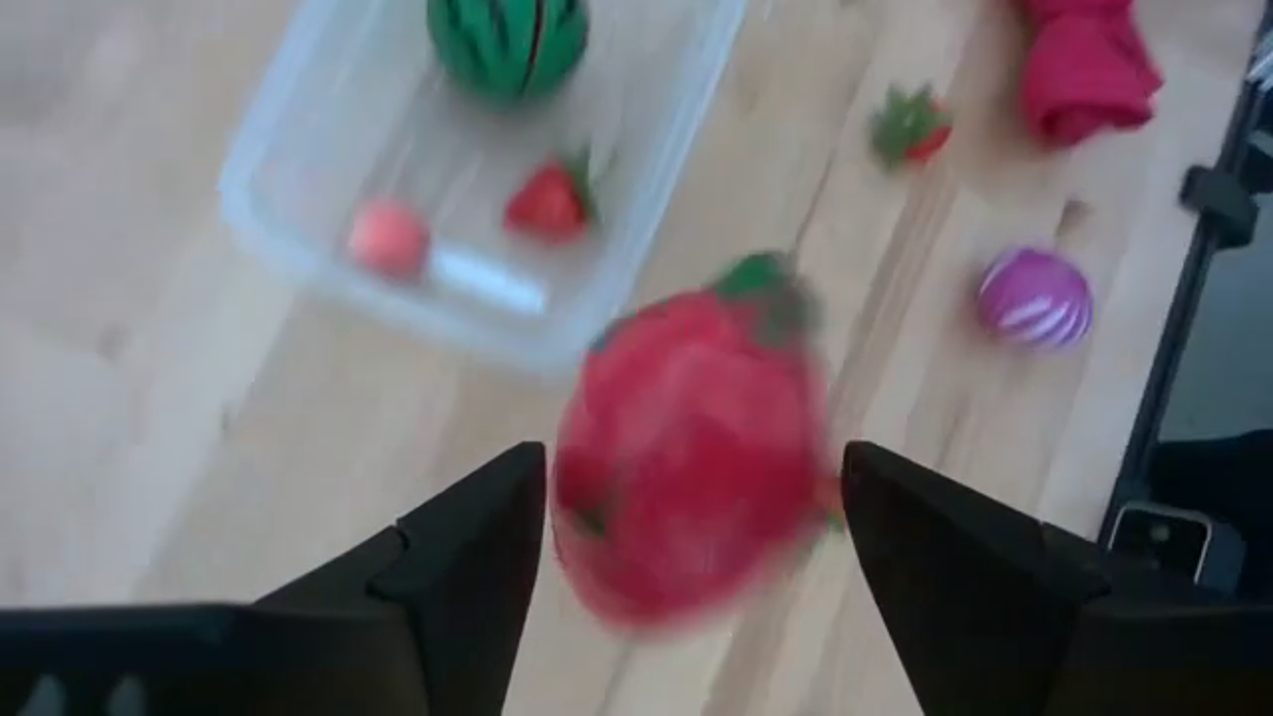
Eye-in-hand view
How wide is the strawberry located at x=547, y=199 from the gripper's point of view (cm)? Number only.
3.6
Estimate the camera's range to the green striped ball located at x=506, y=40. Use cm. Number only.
23.3
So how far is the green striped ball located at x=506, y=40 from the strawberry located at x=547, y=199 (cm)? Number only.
5.9
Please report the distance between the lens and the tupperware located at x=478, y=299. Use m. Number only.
0.278
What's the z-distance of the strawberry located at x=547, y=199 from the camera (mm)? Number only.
257
